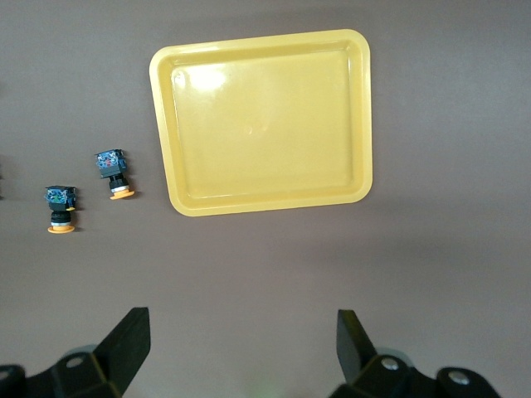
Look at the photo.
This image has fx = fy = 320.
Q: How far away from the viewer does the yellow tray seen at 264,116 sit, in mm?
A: 523mm.
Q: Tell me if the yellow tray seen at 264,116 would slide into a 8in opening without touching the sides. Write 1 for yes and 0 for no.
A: 0
